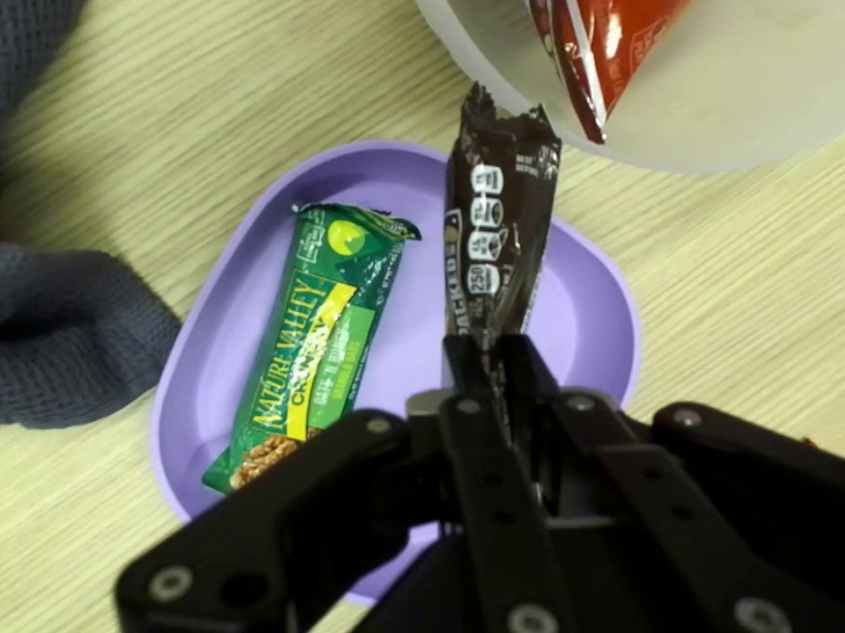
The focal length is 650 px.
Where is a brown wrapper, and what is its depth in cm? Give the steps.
Position in the image: (504, 161)
Edge pixels: (443, 223), (547, 238)
Span in pixels = √((547 - 443)² + (238 - 223)²) = 105 px
True span ≈ 2.6 cm
Depth = focal length · true span / span in pixels = 650 · 2.6 / 105 = 16.1 cm
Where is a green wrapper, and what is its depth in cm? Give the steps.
Position in the image: (349, 240)
Edge pixels: (263, 338), (362, 373)
Span in pixels = √((362 - 263)² + (373 - 338)²) = 105 px
True span ≈ 4.2 cm
Depth = focal length · true span / span in pixels = 650 · 4.2 / 105 = 26.0 cm
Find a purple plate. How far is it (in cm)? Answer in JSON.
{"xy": [384, 174], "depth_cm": 26.8}
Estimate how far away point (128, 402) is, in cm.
26.6
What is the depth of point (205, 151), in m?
0.26
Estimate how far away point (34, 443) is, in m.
0.28
